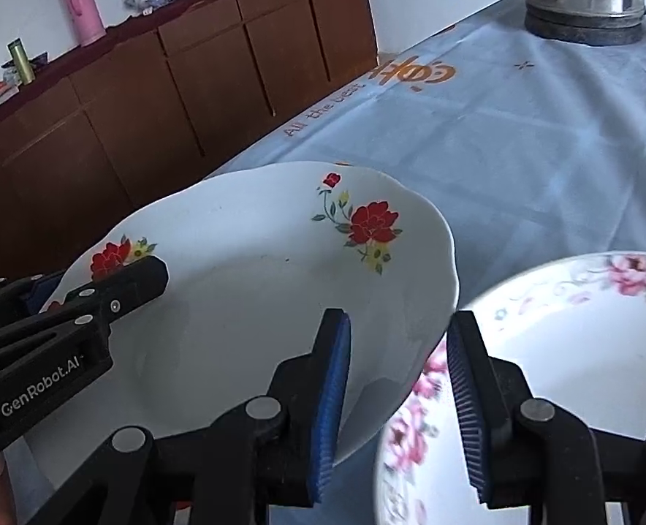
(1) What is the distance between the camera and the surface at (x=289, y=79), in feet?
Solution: 6.8
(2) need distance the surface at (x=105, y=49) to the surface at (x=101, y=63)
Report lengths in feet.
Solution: 0.2
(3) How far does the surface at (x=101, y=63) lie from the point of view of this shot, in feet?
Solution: 4.7
